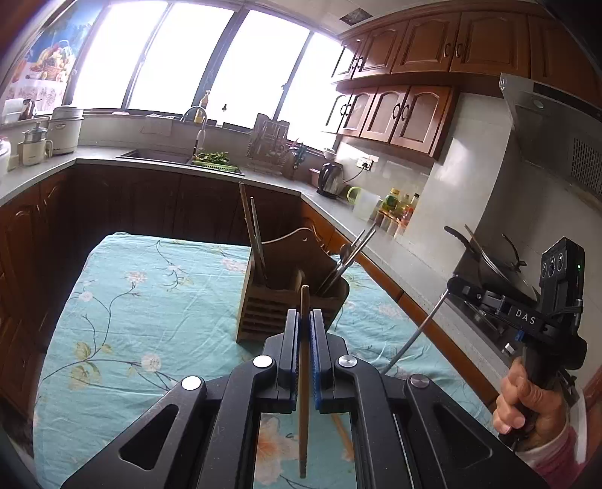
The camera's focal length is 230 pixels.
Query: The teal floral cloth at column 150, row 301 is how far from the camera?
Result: 0.359 metres from the camera.
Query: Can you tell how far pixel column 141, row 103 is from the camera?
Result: Pixel column 141, row 103 sits about 1.237 metres away.
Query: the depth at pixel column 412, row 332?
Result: About 0.494 metres from the camera.
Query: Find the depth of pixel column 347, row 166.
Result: It's 2.055 metres away.
